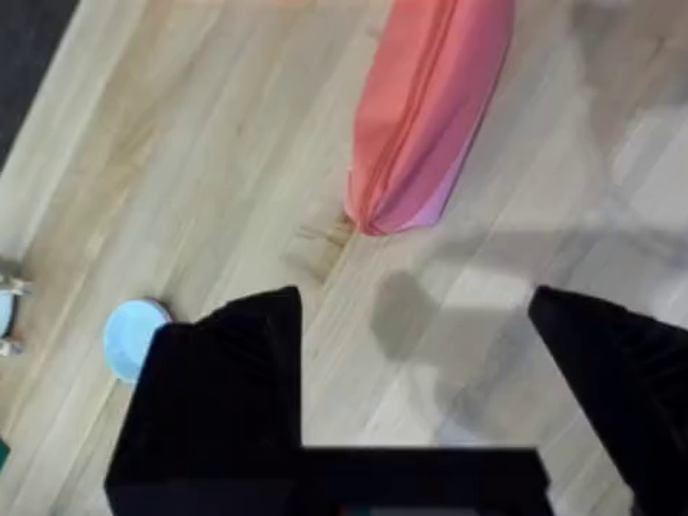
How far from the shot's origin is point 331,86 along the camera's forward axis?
45.0cm

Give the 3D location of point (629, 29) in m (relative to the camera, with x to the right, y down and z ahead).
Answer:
(0.197, -0.159, 0.384)

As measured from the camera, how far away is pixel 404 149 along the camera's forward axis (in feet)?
1.141

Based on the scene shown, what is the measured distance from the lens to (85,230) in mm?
528

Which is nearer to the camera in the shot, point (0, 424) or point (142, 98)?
point (142, 98)

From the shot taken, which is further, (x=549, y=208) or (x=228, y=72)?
(x=228, y=72)

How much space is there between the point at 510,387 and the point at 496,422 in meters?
0.028

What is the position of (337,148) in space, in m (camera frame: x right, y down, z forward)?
(-0.006, -0.093, 0.445)

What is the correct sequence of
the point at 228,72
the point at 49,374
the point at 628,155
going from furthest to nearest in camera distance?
1. the point at 49,374
2. the point at 228,72
3. the point at 628,155

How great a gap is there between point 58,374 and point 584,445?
49.4 centimetres

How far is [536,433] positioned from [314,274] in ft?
0.677

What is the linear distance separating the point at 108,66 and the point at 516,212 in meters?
0.431

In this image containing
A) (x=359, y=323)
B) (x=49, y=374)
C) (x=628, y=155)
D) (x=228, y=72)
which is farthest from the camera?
(x=49, y=374)

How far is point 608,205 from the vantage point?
38.1 cm

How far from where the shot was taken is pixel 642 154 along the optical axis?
377 millimetres

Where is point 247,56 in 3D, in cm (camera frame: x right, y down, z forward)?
(-9.0, -18.6, 47.9)

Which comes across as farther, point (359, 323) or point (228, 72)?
point (228, 72)

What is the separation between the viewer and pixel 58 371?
530 mm

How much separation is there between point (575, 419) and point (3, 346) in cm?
55.2

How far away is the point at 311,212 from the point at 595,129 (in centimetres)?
22.0

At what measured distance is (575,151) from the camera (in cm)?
38.9

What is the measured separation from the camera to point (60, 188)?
0.542 metres

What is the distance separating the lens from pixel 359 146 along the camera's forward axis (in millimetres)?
369
